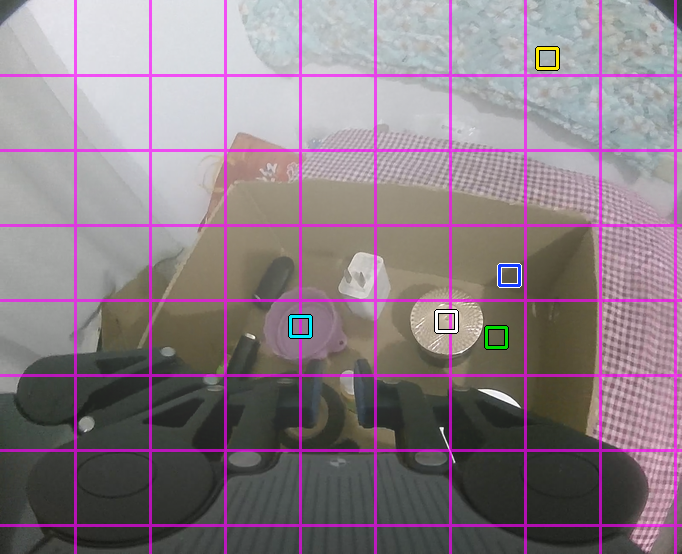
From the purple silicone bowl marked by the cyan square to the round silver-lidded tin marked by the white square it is 14 cm.
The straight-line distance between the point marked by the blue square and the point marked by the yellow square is 62 cm.
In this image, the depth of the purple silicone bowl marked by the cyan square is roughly 30 cm.
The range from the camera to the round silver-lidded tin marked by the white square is 23 cm.
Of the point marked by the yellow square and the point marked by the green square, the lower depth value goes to the point marked by the green square.
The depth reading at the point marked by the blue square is 25 cm.
